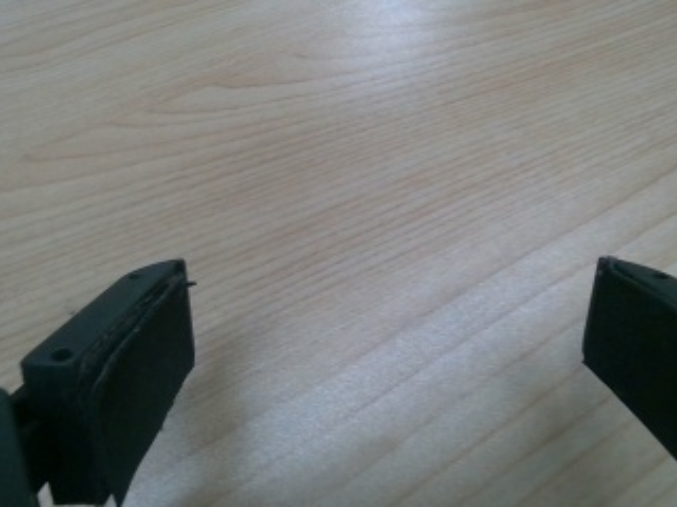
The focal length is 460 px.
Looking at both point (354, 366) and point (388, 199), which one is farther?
point (388, 199)

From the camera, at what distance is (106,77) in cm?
15.9

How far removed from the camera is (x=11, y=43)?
0.17 m

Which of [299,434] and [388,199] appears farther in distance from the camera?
[388,199]

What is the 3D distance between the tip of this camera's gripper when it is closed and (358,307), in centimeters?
0.9

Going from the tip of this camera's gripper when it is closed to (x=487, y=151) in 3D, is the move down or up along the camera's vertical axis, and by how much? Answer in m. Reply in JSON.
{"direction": "up", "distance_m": 0.039}

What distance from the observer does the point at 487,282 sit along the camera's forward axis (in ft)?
0.40

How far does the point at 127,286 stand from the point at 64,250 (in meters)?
0.06

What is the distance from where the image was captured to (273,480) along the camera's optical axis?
3.94 inches

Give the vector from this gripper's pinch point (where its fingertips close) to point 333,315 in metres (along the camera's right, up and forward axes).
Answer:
(-0.011, -0.008, 0.004)

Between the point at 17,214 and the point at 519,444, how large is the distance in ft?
0.49

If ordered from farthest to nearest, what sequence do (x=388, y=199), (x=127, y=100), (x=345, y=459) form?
(x=127, y=100)
(x=388, y=199)
(x=345, y=459)

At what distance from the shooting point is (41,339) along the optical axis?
0.12 metres

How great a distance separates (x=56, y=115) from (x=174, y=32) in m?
0.05

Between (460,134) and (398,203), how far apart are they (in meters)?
0.03

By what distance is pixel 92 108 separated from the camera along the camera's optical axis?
0.500 feet

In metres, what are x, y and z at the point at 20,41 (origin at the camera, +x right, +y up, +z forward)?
(-0.118, 0.079, 0.169)

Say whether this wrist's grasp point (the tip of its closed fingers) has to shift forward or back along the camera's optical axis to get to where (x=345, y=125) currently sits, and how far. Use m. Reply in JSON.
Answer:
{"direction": "forward", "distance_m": 0.034}

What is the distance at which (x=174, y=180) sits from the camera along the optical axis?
5.44 inches

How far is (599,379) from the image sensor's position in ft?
0.34

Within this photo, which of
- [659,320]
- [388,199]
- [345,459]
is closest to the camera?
[659,320]

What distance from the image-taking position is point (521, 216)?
0.431 ft

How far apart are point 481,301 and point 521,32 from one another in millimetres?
110

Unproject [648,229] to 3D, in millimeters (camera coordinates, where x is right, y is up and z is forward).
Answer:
(88, 7, 129)

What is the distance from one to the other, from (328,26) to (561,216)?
10.8cm

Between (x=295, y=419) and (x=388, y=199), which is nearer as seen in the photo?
(x=295, y=419)

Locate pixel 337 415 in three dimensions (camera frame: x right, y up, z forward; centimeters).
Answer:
(0.0, -3.8, 10.6)
